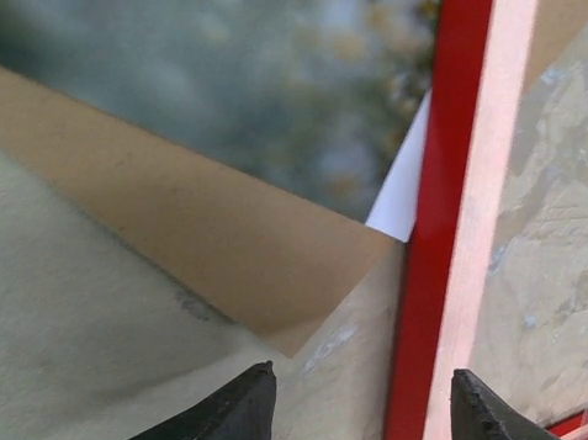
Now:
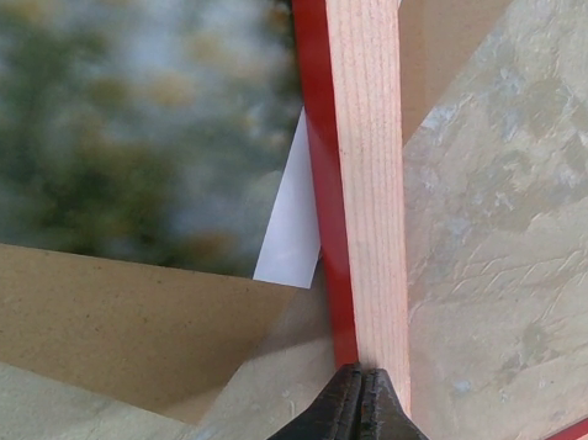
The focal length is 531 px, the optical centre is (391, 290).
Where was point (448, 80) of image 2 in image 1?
[566, 47]
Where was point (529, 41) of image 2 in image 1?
out of view
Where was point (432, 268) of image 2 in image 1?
[529, 206]
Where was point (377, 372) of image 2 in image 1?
moved
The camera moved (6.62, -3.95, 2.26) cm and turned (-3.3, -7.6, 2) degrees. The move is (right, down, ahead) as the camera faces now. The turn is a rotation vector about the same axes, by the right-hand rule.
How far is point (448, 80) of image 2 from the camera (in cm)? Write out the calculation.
Same point in image 1: (566, 47)
Lens distortion: small
Without the rotation = (566, 47) rotated by (3.3, 7.6, -2) degrees = (645, -14)
Shift in x = 645 - 448 = 197 px
Pixels from centre = 645 - 391 = 254 px
Depth = (focal length · move right - pixels from centre · move ahead) / shift = (531 · 6.62 - 254 · 2.26) / 197 = (3515.22 - 574.04) / 197 = 2941.18 / 197 = 14.9 cm
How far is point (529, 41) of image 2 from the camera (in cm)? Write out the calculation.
Same point in image 1: out of view, so can't triangulate
Depth ≈ 15.6 cm
